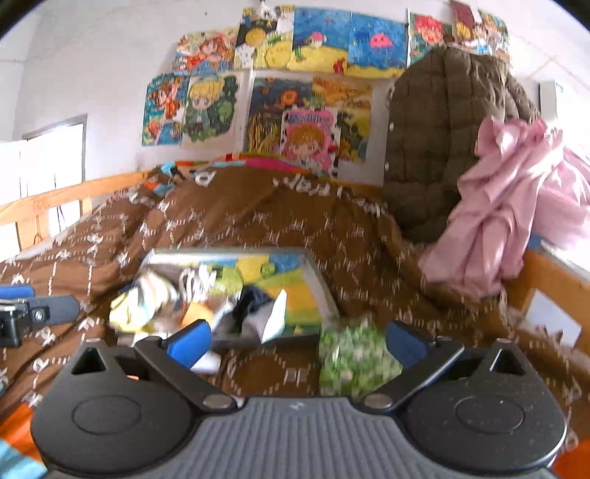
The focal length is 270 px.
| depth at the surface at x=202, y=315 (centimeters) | 35.7 |
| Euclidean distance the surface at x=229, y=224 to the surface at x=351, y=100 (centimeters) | 79.6 |
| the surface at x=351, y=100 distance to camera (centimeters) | 101.7 |
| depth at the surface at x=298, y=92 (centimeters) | 102.5 |
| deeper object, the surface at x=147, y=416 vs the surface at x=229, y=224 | surface at x=229, y=224 |
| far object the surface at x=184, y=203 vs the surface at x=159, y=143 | surface at x=159, y=143 |
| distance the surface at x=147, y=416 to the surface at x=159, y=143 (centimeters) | 140.4 |
